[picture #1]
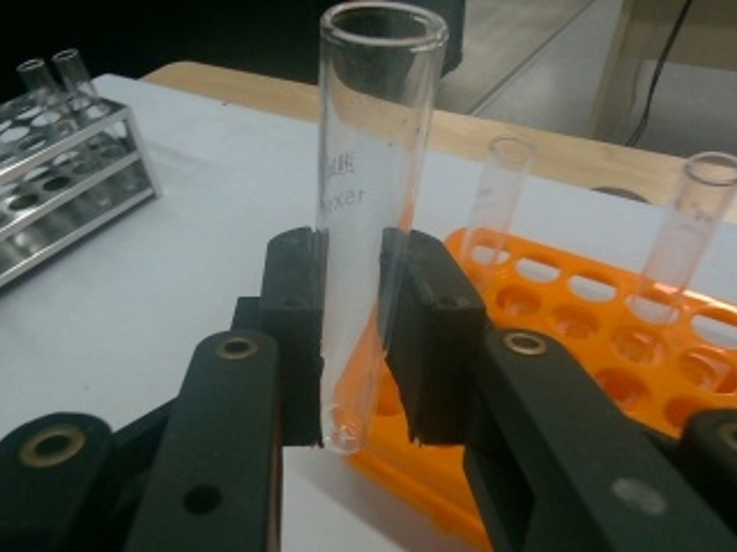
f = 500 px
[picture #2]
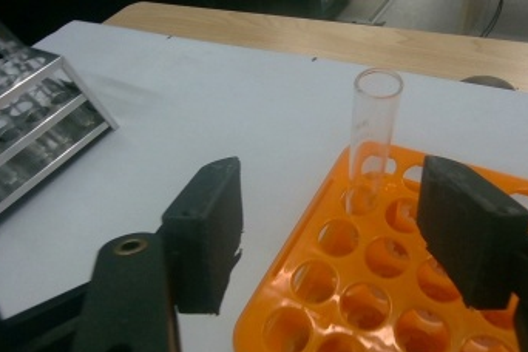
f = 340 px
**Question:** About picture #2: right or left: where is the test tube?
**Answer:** right

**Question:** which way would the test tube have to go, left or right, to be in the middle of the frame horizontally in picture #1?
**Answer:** left

